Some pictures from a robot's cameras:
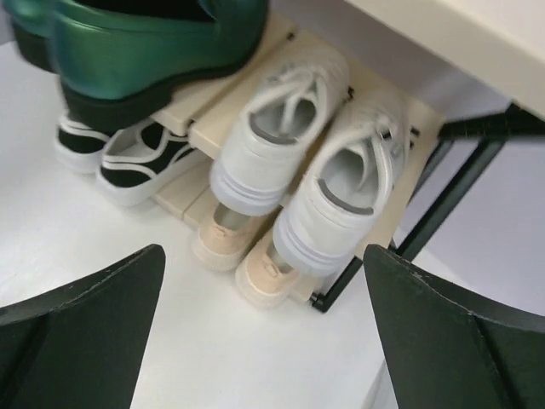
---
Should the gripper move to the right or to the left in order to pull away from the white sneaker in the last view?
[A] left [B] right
A
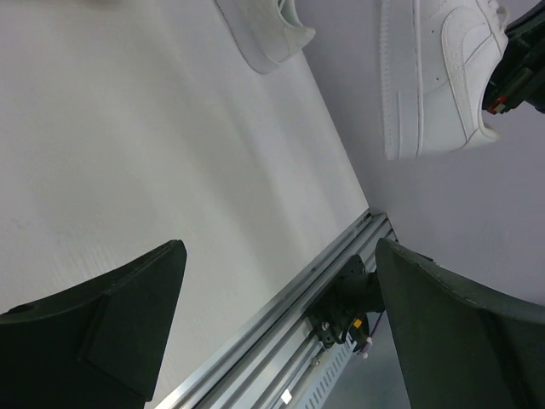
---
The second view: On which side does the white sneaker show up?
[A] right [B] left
A
